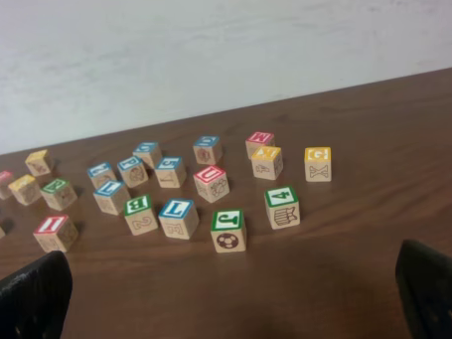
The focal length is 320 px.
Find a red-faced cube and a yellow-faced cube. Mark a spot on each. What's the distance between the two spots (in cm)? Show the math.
Red-faced cube: at (212, 181), depth ≈ 38.2 cm
Yellow-faced cube: at (266, 160), depth ≈ 39.7 cm
Gap in the image plane ≈ 7.1 cm
Depth gap = 39.7 - 38.2 = 1.5 cm
Total distance = √(gap in the image plane² + depth gap²) = √(7.1² + 1.5²) = 7.3 cm
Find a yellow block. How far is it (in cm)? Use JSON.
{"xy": [318, 154], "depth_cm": 38.5}
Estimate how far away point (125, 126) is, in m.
0.634
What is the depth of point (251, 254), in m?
0.316
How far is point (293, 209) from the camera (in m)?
0.325
